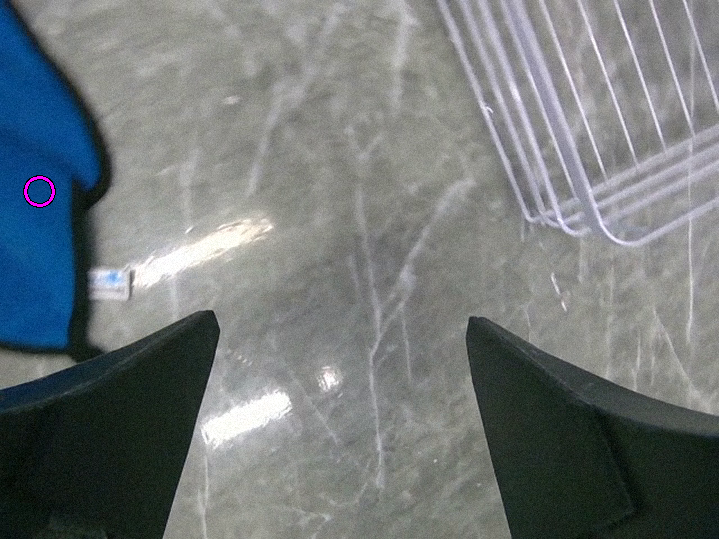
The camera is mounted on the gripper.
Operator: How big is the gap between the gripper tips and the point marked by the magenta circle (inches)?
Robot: 9.4 inches.
